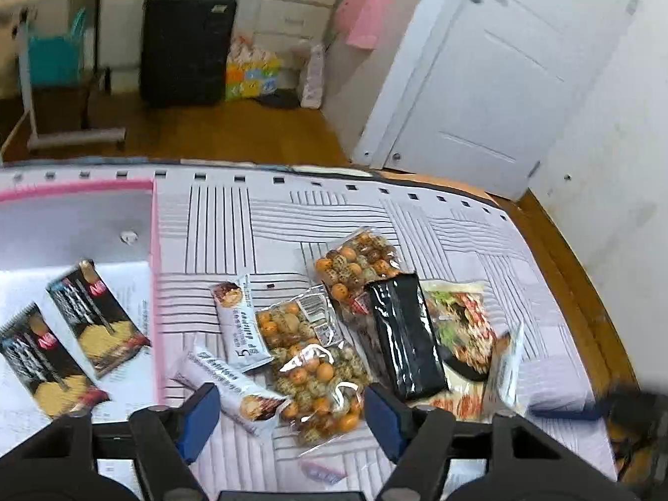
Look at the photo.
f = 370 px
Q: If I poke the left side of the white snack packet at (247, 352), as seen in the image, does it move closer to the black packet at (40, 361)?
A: no
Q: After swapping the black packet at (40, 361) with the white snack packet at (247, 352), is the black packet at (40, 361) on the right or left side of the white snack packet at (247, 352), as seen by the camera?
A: right
